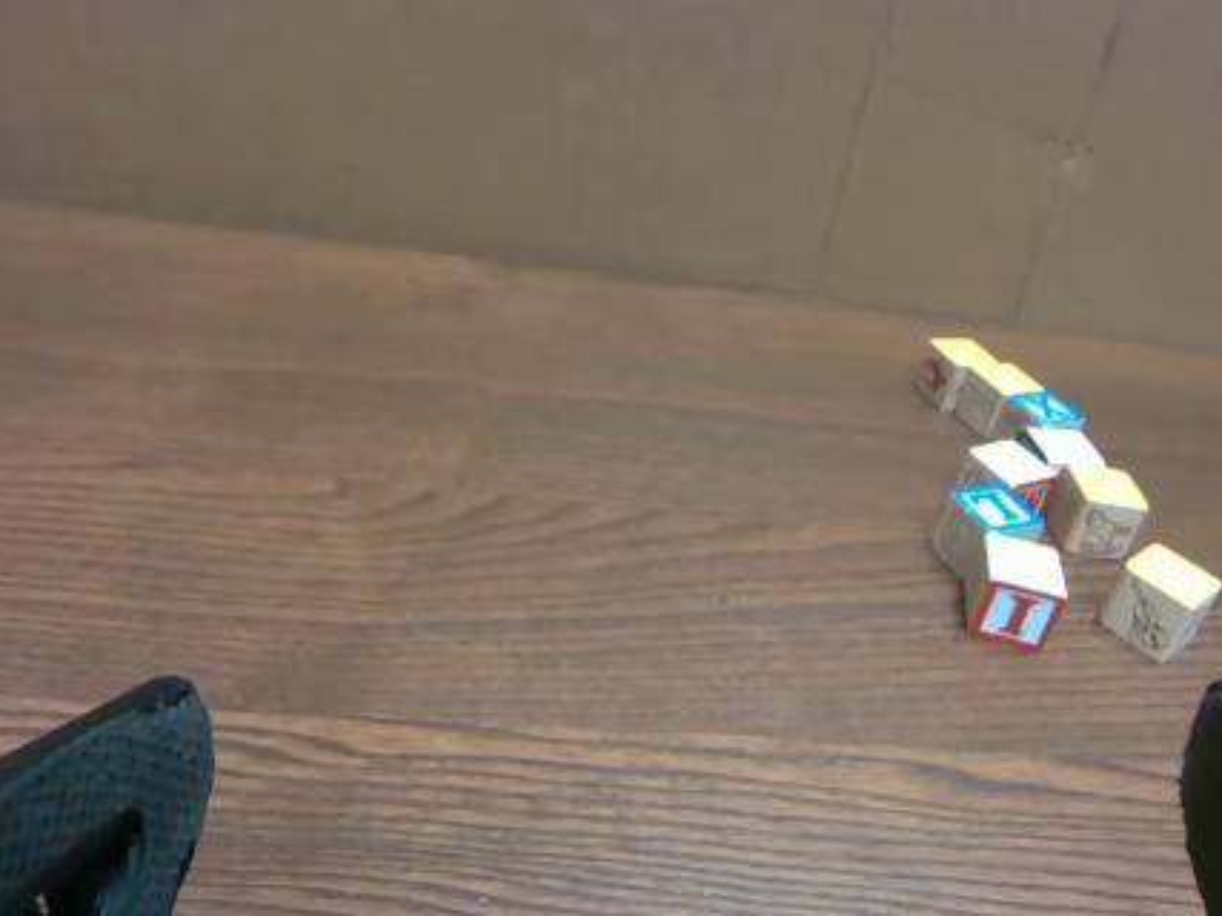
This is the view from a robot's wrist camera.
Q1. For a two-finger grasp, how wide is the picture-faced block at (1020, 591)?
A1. 38 millimetres.

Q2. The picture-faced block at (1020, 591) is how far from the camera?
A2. 351 millimetres.

